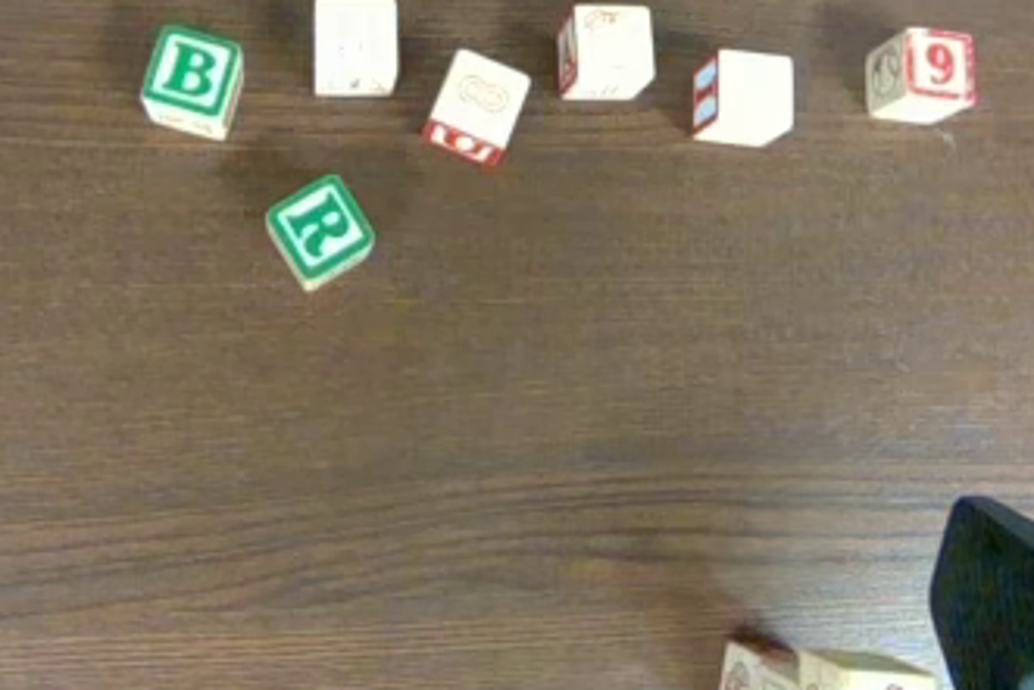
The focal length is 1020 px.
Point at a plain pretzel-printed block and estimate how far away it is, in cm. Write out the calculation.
Position in the image: (926, 60)
Edges: (921, 29), (921, 123)
Apparent size = 123 − 29 = 94 px
Physical size ≈ 4.0 cm
Depth = focal length × physical size / apparent size = 1020 × 4.0 / 94 = 43.4 cm
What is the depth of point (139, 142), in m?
0.393
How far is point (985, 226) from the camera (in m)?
0.437
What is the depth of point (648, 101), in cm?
42.7
